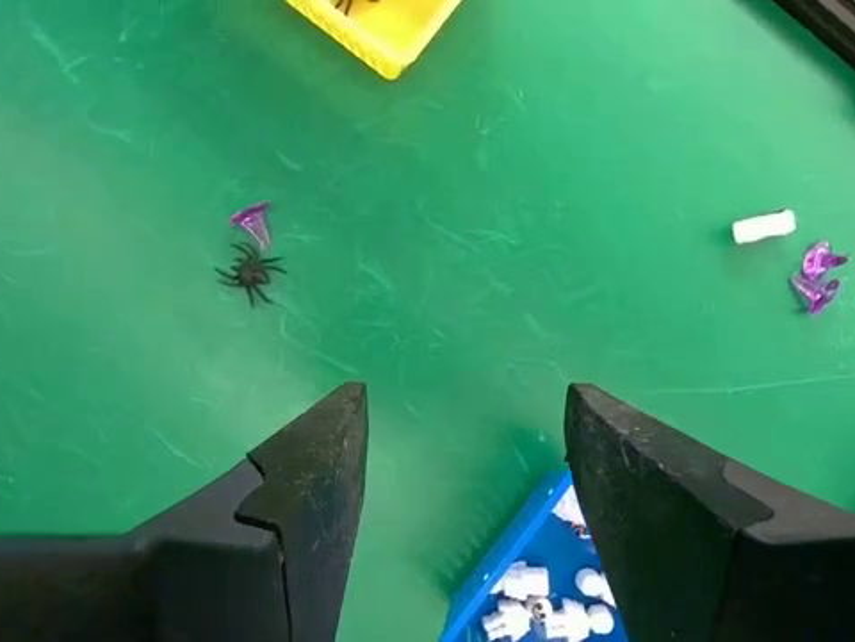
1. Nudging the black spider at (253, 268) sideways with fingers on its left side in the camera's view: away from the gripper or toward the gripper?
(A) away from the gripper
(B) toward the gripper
(B) toward the gripper
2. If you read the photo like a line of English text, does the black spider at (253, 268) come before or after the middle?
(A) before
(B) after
(A) before
